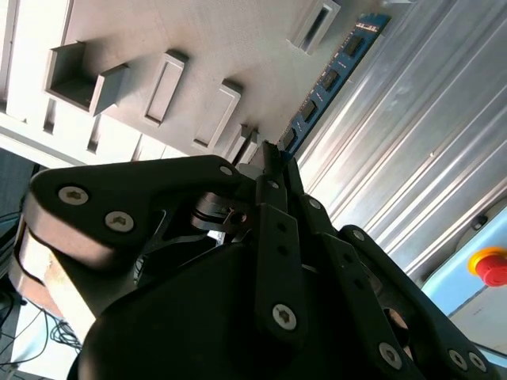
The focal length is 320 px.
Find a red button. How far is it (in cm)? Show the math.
Location: (492, 268)
Endpoints: (491, 256), (491, 286)
Size in the image = 286 - 256 = 30 px
True size ~ 2.8 cm
Distance = focal length * true size / size in the image = 320 * 2.8 / 30 = 29.9 cm
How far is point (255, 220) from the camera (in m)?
0.10
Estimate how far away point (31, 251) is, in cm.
7.7
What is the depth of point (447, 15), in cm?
22.7
